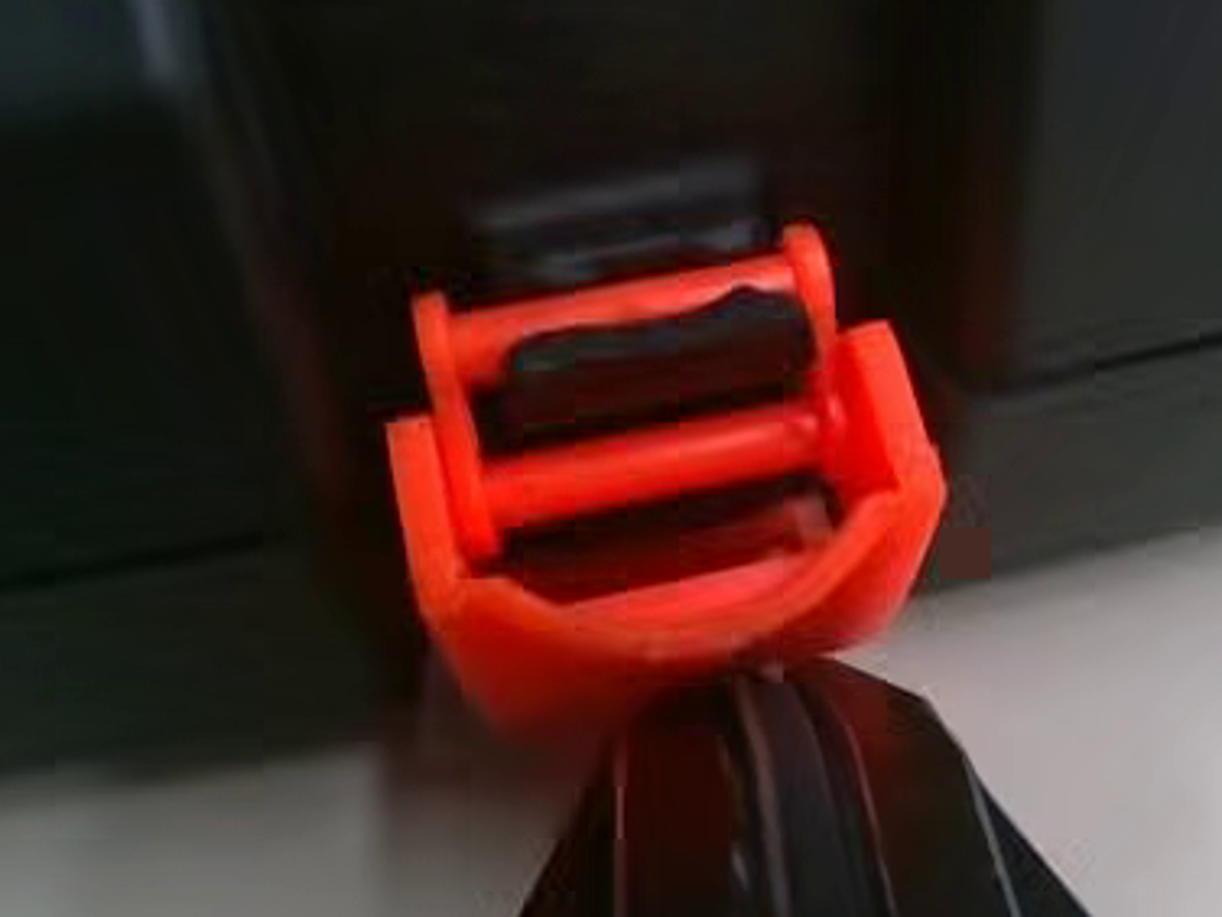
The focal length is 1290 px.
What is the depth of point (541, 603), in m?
0.072
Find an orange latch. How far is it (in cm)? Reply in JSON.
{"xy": [560, 619], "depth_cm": 7.2}
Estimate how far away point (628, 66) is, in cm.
6.9
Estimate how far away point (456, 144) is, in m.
0.070
